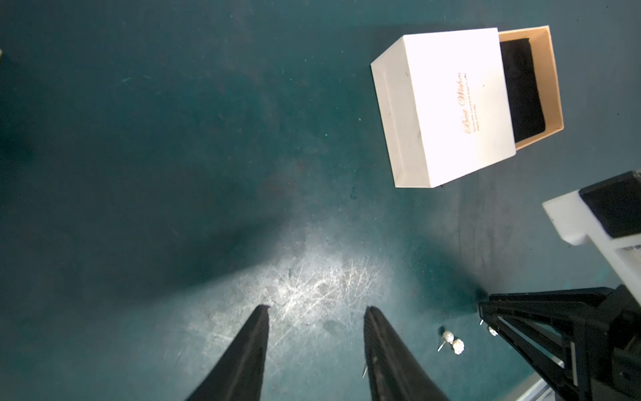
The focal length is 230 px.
In the wrist camera view, aligning the jaws with the box seen at <439, 77> takes a move of 81 mm to the right and 85 mm up.
